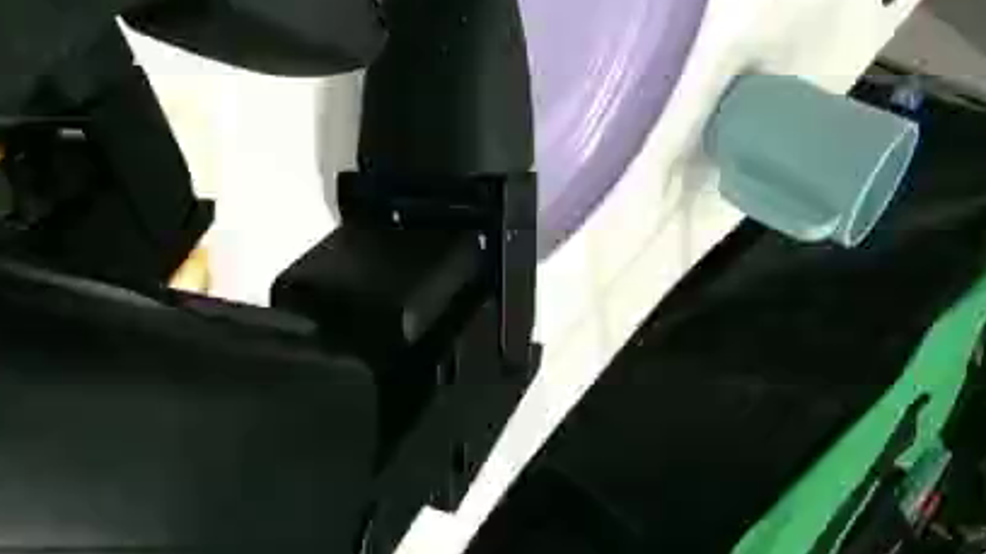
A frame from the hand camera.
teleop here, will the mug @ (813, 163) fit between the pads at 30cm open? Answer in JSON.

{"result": true}

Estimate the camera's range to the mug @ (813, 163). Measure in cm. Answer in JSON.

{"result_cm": 51.1}

